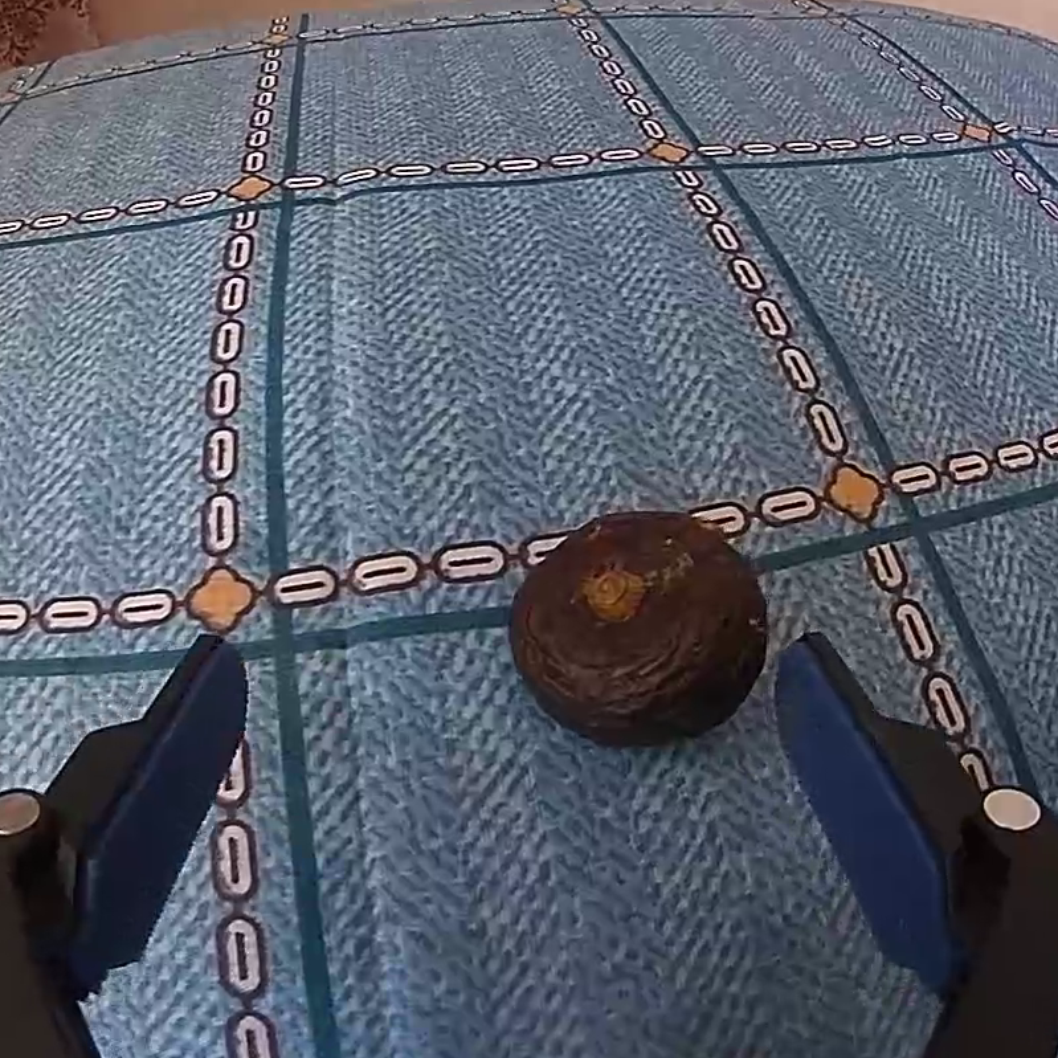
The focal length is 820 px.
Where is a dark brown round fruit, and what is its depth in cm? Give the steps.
Location: (642, 626)
Edge pixels: (553, 717), (730, 548)
Size in the image = sqrt((730 - 553)**2 + (717 - 548)**2) = 245 px
Real size ~ 3.7 cm
Distance from the camera = focal length * real size / size in the image = 820 * 3.7 / 245 = 12.4 cm
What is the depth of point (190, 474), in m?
0.156
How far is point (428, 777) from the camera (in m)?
0.122
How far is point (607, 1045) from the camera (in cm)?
9.5
